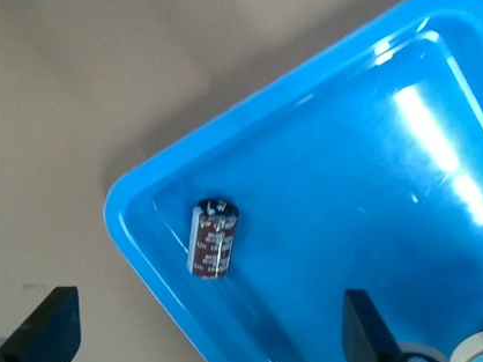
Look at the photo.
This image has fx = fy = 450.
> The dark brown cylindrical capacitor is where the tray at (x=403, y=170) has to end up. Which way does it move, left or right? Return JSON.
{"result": "left"}
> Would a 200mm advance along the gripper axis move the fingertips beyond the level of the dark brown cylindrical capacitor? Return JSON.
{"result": true}
